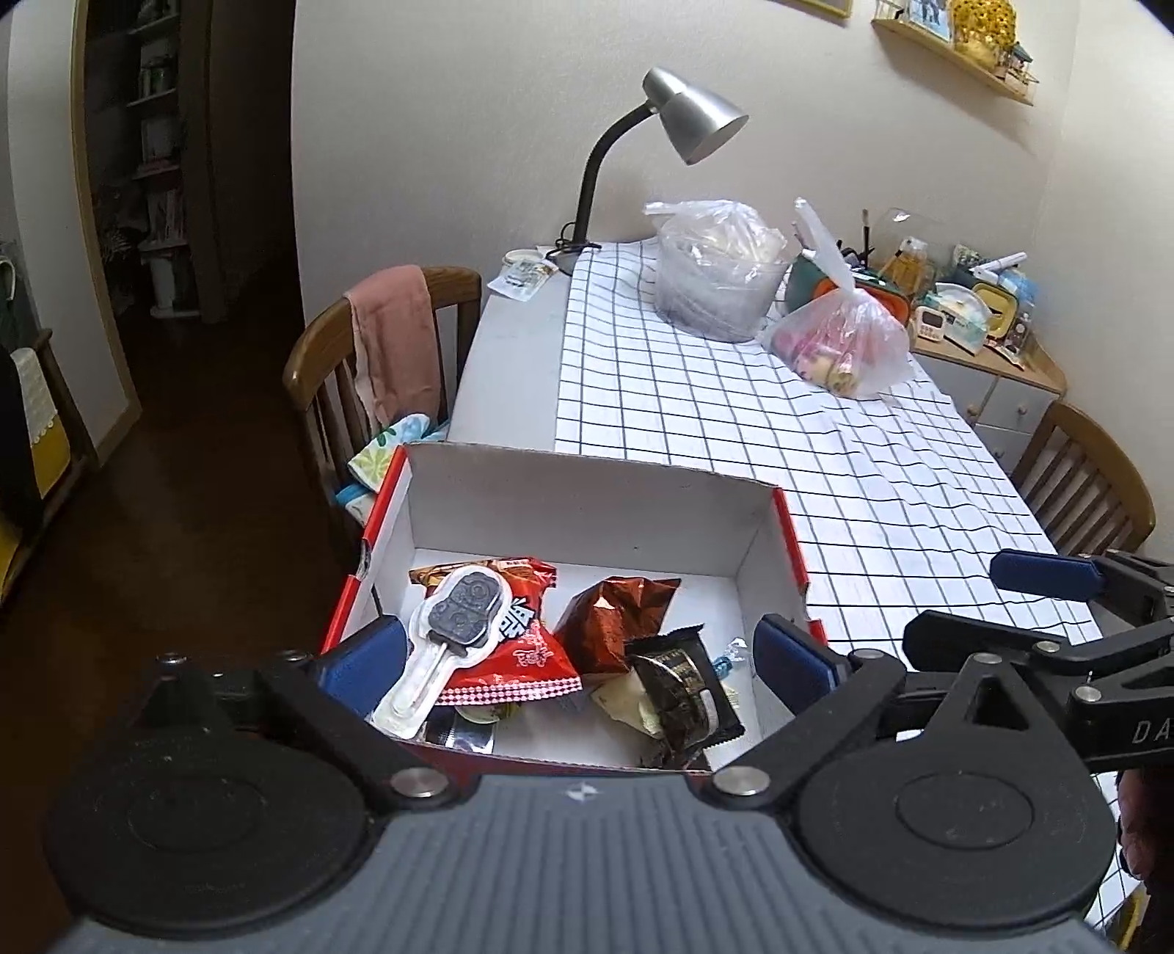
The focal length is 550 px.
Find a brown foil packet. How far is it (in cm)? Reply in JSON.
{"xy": [613, 621], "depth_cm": 33.0}
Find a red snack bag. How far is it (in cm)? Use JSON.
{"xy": [514, 646], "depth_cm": 30.3}
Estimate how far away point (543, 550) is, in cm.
43.6
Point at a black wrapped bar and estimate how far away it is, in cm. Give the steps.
Position in the image: (687, 694)
Edges: (651, 705), (718, 677)
Size in the image = √((718 − 651)² + (705 − 677)²) = 73 px
Real size ≈ 4.1 cm
Distance = focal length × real size ÷ size in the image = 550 × 4.1 ÷ 73 = 30.9 cm
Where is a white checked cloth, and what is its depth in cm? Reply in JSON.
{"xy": [771, 441], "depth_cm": 62.3}
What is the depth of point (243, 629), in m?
1.097
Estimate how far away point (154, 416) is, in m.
1.621
